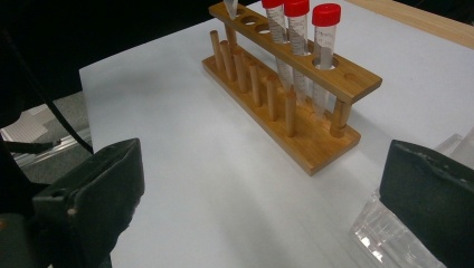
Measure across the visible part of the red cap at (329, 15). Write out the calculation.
True size ≈ 2.0 cm
Opposite edges: (313, 15), (340, 15)
Size in pixels = 340 - 313 = 27 px
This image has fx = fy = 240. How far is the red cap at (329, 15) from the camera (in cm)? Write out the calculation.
Distance = focal length * true size / size in pixels = 240 * 2.0 / 27 = 17.8 cm
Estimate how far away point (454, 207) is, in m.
0.06
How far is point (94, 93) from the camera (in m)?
0.38
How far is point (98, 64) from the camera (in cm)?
44.2
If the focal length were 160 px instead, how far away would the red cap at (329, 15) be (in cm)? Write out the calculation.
Distance = focal length * true size / size in pixels = 160 * 2.0 / 27 = 11.9 cm
